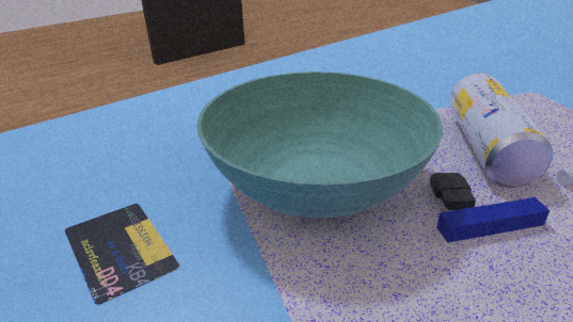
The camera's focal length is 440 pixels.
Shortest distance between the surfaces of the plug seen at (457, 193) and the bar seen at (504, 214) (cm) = 1.1 centimetres
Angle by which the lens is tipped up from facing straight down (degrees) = 58°
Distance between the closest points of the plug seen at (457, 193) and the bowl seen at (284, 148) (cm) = 2.6 centimetres
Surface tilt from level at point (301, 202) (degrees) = 65°
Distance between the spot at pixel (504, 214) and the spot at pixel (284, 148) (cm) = 19.3 centimetres
